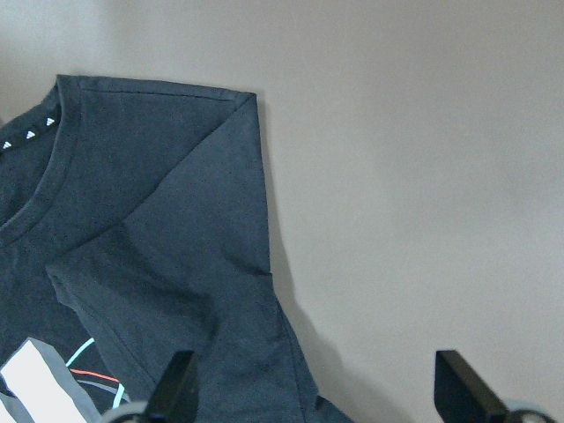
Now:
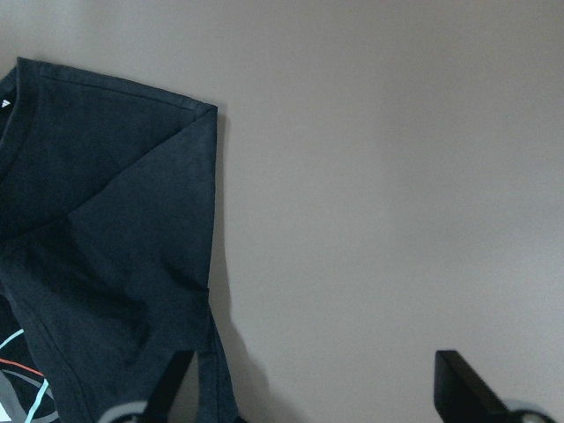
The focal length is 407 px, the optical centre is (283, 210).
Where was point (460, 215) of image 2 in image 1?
[484, 180]
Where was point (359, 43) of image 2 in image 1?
[347, 18]
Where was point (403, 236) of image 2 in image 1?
[427, 212]
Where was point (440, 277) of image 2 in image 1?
[473, 248]
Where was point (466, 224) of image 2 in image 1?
[492, 188]
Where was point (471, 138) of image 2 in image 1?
[482, 97]
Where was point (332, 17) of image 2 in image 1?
out of view
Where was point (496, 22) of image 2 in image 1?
out of view
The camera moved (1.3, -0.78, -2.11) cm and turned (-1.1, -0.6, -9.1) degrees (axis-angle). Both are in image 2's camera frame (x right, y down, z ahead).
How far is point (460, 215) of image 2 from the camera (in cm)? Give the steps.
Match in image 1: (484, 180)
Lens distortion: small
Corrected for the turn = (484, 180) rotated by (1.1, 0.6, 9.1) degrees = (492, 205)
Parallax in x = 492 - 460 = 32 px
Pixels from centre = 492 - 283 = 209 px
Depth = (focal length · move right - pixels from centre · move ahead) / parallax = (407 · 1.3 - 209 · (-2.11)) / 32 = (529.1 - (-440.99)) / 32 = 970.09 / 32 = 30.3 cm
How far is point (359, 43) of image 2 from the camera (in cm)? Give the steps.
Match in image 1: (347, 18)
Lens distortion: small
Corrected for the turn = (347, 18) rotated by (1.1, 0.6, 9.1) degrees = (382, 21)
Parallax in x = 382 - 359 = 23 px
Pixels from centre = 382 - 283 = 99 px
Depth = (focal length · move right - pixels from centre · move ahead) / parallax = (407 · 1.3 - 99 · (-2.11)) / 23 = (529.1 - (-208.89)) / 23 = 737.99 / 23 = 32.1 cm
